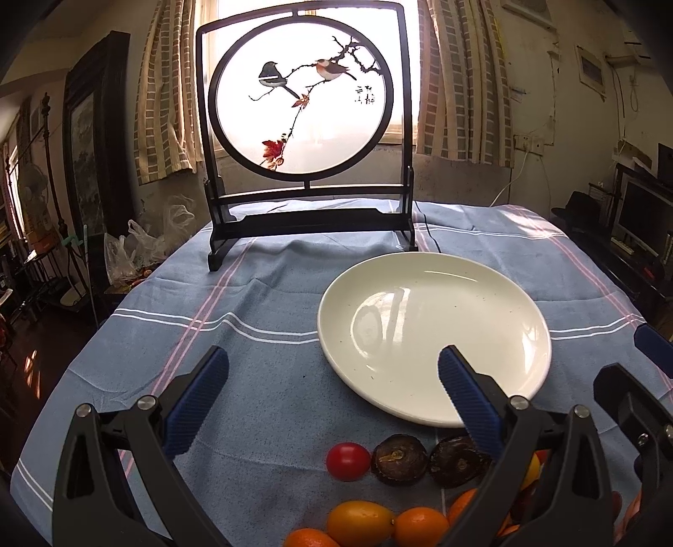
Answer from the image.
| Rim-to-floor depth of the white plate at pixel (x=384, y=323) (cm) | 3.0 |
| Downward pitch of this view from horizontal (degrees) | 33 |
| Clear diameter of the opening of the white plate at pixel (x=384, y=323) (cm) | 24.6 |
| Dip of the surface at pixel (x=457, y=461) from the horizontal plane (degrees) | 23 |
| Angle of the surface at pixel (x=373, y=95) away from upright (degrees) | 3 |
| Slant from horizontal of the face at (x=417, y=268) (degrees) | 35 |
